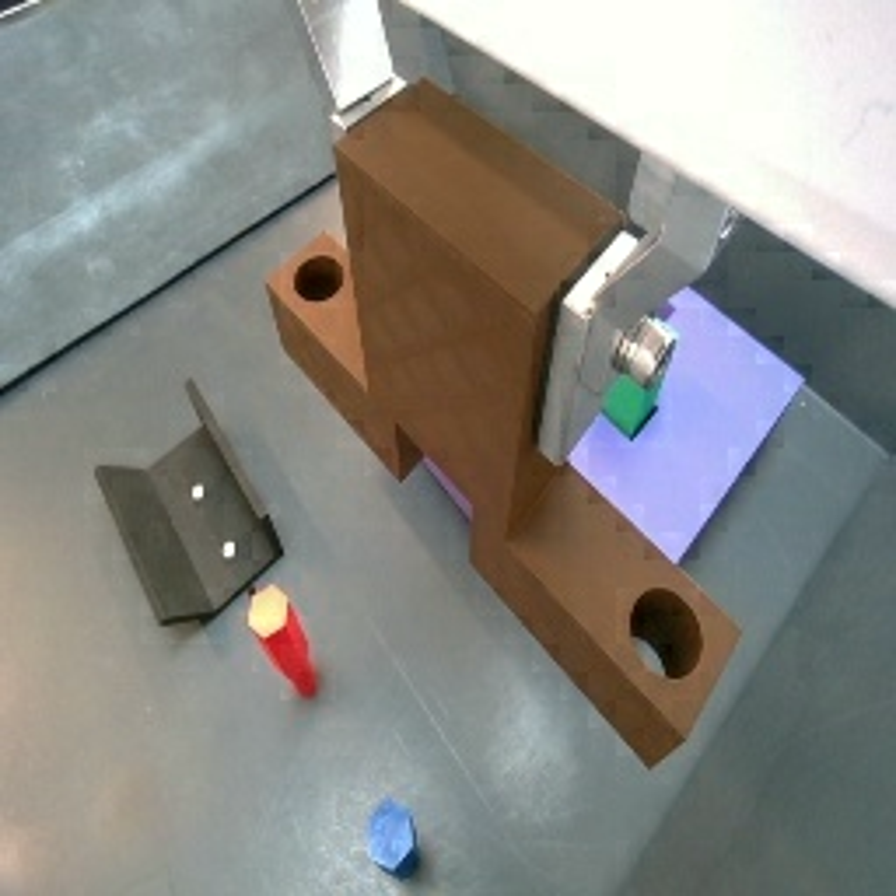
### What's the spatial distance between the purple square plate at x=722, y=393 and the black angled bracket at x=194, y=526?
406mm

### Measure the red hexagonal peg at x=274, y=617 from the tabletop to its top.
99mm

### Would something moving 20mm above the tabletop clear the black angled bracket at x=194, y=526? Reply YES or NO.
NO

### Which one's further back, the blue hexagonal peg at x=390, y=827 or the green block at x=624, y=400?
The green block

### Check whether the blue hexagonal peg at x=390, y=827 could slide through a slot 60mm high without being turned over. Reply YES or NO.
NO

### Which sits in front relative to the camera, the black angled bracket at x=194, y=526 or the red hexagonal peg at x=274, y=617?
The red hexagonal peg

